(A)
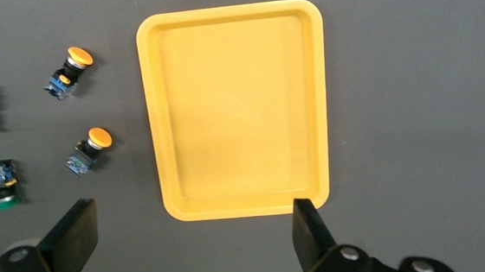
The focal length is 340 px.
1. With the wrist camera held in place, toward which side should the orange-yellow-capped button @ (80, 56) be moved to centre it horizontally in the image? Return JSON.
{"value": "right"}
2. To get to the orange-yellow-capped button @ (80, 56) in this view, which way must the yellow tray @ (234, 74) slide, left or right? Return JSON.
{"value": "left"}
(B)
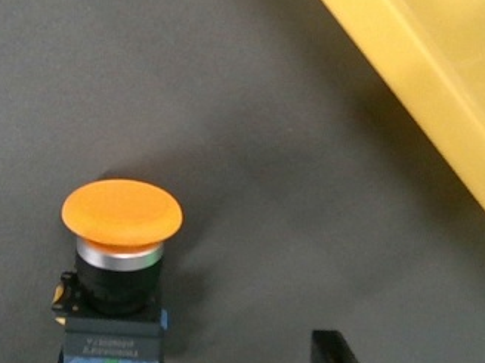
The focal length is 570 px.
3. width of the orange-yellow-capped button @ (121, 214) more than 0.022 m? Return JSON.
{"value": true}
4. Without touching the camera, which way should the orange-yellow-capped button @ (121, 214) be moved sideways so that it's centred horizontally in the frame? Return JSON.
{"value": "right"}
